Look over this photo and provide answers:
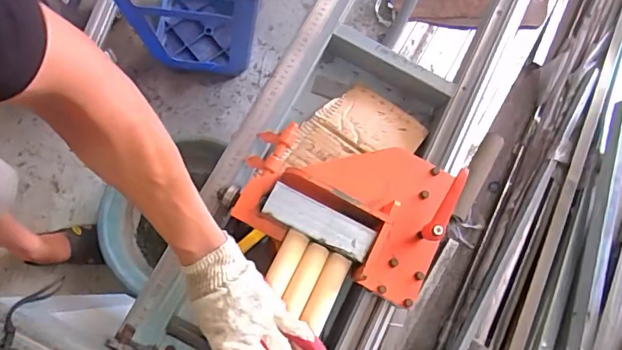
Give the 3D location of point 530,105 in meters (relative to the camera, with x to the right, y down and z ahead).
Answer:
(0.667, -0.213, 1.424)

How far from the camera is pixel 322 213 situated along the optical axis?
537mm

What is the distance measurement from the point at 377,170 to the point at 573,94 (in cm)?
106.9

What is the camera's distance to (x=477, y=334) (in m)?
1.180

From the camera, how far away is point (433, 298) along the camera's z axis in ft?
4.091

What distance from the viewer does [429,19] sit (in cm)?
143.7

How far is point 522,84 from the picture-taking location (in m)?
1.446

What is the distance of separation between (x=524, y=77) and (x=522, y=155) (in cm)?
27.3

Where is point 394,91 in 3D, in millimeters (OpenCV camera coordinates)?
(135, -135, 753)

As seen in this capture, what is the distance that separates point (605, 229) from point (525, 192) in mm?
212

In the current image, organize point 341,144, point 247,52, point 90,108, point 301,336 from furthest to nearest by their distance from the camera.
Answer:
1. point 247,52
2. point 341,144
3. point 301,336
4. point 90,108

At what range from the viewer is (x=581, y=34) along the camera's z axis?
56.60 inches

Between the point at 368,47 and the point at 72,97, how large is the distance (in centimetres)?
47.0

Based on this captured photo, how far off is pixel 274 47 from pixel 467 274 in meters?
0.844

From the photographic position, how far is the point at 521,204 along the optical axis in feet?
4.269

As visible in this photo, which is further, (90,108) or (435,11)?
(435,11)

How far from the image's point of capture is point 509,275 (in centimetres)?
122.6

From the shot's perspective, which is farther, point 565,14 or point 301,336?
point 565,14

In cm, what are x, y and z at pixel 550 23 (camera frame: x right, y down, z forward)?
(75.1, -47.4, 146.5)

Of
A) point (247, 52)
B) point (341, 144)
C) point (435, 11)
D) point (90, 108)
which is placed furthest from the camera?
point (435, 11)

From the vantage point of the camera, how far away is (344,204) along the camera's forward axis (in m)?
0.537

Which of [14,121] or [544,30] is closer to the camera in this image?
[14,121]

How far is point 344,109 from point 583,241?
89.5cm
